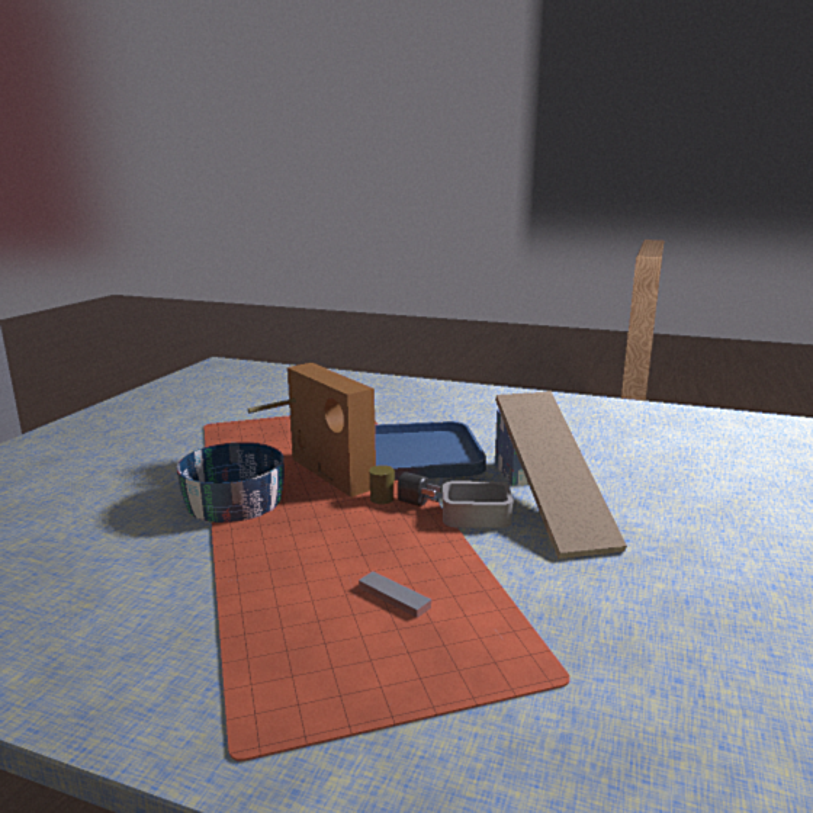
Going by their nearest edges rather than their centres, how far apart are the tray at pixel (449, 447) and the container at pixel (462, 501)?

7.2cm

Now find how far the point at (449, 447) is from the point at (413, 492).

18.6cm

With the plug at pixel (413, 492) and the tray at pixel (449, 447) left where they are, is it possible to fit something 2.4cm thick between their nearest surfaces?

Yes

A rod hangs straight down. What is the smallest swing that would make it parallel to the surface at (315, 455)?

0 degrees

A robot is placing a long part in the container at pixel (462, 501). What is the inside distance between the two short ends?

6.6cm

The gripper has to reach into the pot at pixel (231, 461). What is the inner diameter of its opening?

11.8cm

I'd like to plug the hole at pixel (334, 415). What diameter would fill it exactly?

4.2cm

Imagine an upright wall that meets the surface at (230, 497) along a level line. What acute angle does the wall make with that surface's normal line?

86 degrees

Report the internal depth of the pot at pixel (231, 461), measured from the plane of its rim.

4.7cm

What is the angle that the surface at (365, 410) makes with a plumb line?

0 degrees

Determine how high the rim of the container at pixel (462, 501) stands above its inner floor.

2.3cm

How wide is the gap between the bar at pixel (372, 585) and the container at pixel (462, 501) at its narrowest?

12.9cm

